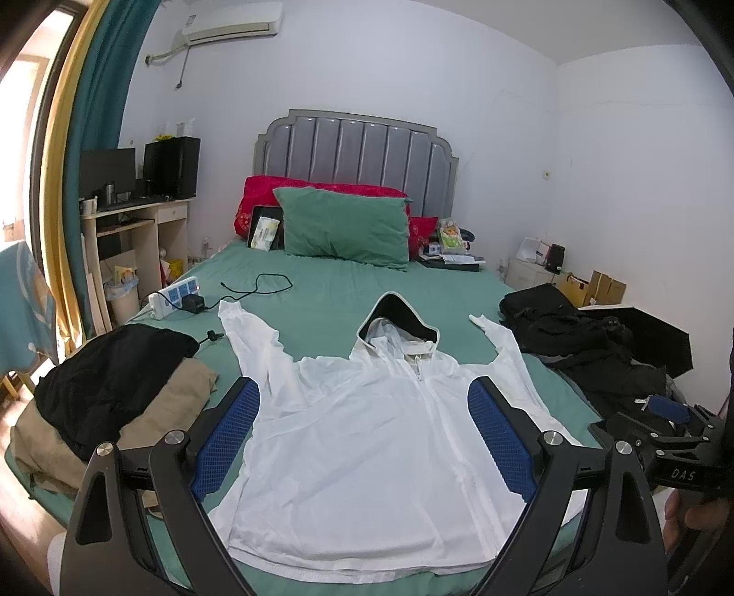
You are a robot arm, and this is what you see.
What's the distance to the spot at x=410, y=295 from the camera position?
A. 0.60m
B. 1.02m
B

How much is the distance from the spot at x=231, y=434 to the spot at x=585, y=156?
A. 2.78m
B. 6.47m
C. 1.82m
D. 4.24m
A

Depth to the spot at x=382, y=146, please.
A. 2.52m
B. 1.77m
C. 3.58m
B

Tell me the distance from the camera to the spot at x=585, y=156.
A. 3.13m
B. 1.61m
B

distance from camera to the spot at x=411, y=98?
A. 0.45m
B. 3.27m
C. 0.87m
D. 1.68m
D

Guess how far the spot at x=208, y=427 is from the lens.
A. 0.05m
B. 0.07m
B

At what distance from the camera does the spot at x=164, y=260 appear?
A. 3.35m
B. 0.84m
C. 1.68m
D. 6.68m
C

